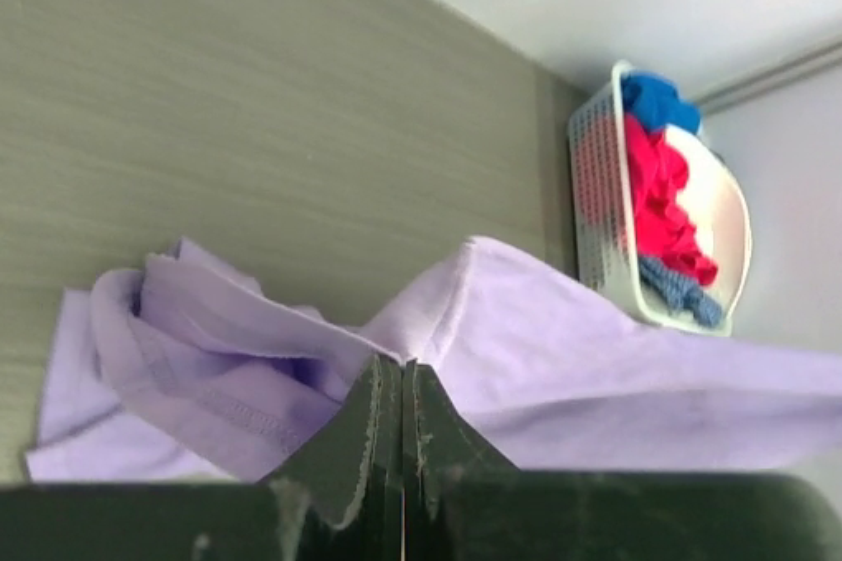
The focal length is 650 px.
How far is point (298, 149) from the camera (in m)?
0.592
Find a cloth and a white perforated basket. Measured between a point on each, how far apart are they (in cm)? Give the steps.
Cloth: at (664, 226), depth ≈ 81.9 cm
White perforated basket: at (715, 205), depth ≈ 90.9 cm
Difference across the image ≈ 11.5 cm
Depth difference = 90.9 - 81.9 = 9.0 cm
Straight-line distance = √(difference across the image² + depth difference²) = √(11.5² + 9.0²) = 14.6 cm
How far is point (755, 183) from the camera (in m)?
0.911
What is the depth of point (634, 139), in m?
0.789
